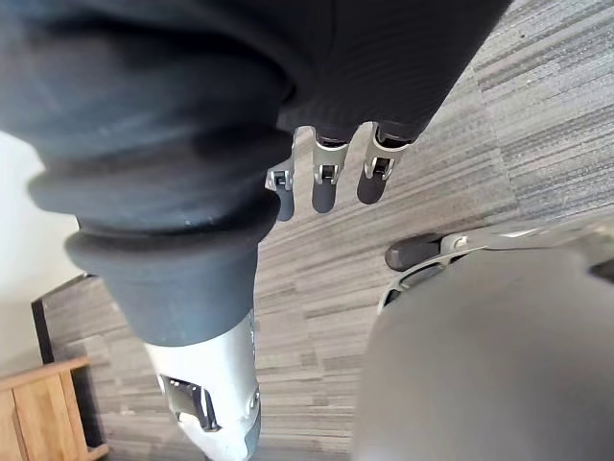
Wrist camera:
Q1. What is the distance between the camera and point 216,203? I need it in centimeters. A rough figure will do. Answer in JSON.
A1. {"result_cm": 5}

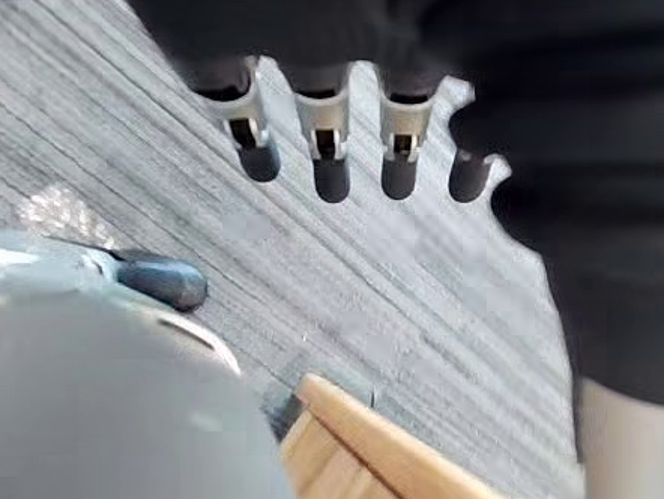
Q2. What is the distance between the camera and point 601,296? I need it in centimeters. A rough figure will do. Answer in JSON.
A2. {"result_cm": 6}

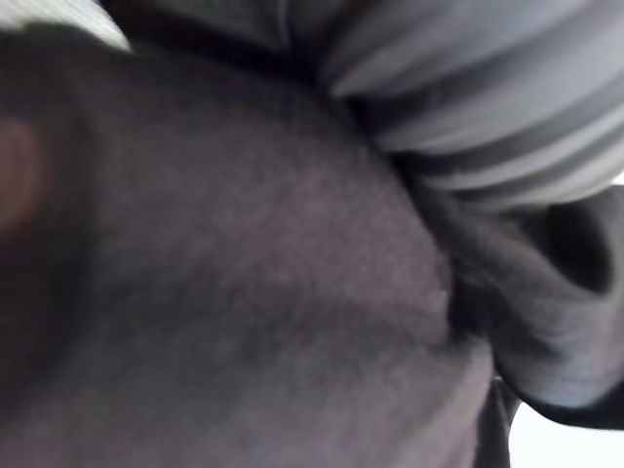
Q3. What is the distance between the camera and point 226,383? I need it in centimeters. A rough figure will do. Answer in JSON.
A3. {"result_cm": 5}

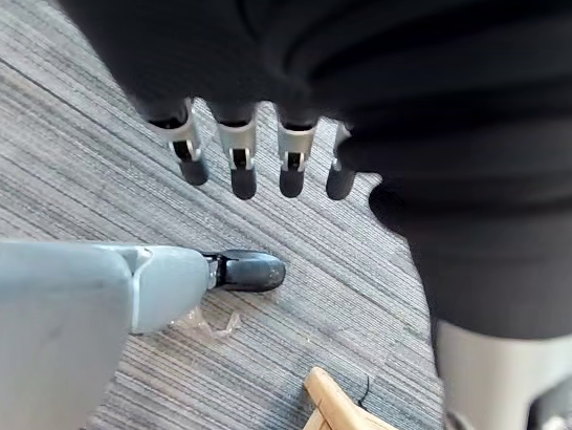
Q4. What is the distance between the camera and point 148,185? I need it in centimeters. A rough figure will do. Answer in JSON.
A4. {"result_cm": 51}

